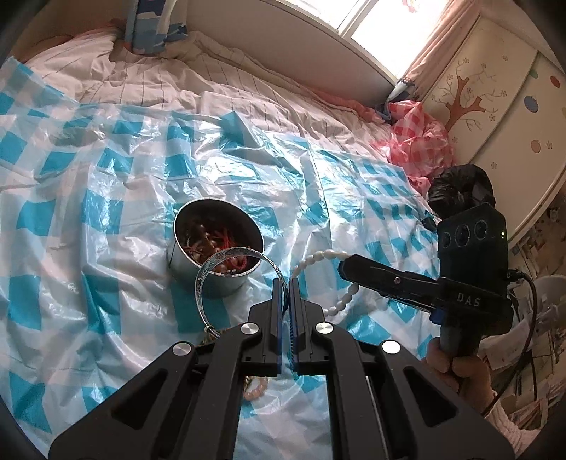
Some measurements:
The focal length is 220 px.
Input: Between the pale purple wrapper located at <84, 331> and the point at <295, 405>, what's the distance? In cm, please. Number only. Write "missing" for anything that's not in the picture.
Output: missing
